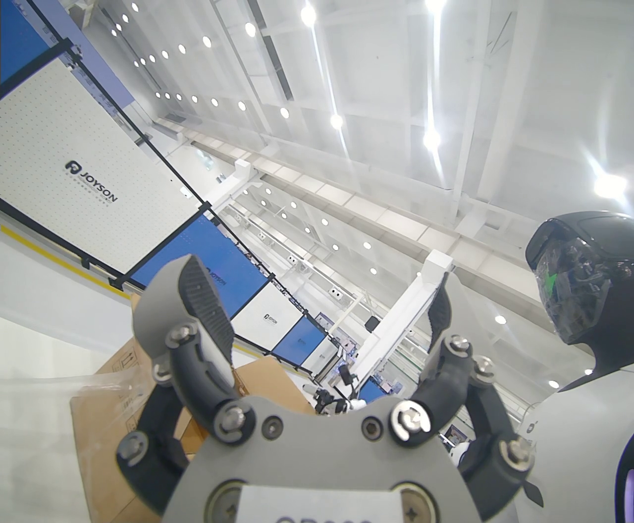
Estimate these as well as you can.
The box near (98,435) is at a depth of 34.0 cm.
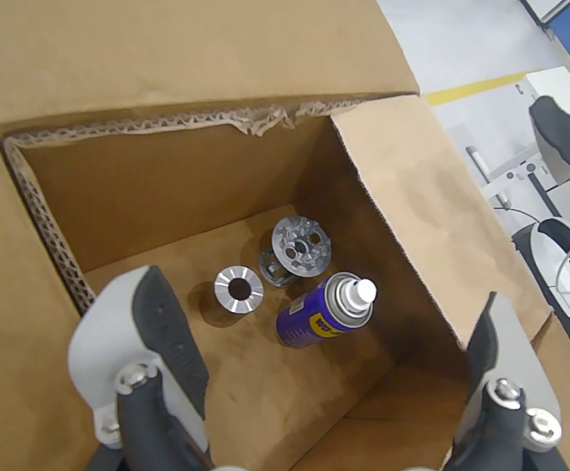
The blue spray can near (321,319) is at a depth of 24.1 cm.
